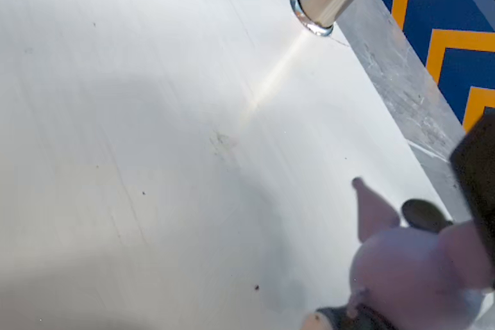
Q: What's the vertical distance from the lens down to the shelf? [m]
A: The lens's height over the shelf is 0.122 meters.
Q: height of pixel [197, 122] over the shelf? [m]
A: Measured up from the shelf, pixel [197, 122] is at 0.000 meters.
